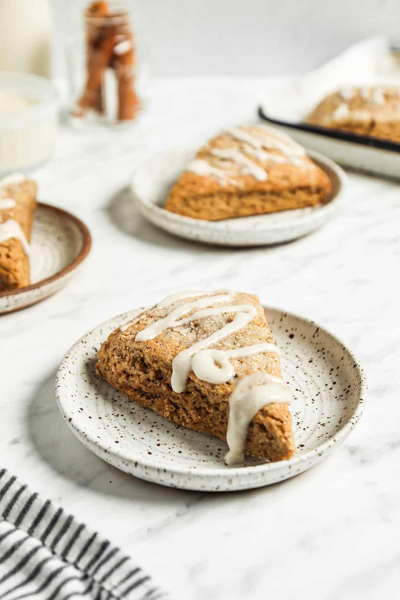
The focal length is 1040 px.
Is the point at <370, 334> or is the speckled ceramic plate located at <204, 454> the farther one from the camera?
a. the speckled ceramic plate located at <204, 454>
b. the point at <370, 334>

b.

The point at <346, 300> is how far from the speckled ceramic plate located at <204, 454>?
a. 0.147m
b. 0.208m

b.

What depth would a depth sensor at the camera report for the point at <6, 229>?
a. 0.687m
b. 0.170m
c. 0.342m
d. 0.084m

a.

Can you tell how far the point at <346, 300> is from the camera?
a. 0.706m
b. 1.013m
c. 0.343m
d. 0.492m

a.

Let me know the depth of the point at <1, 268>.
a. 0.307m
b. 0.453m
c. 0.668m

c.

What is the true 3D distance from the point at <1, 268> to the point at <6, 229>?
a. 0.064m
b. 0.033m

b.

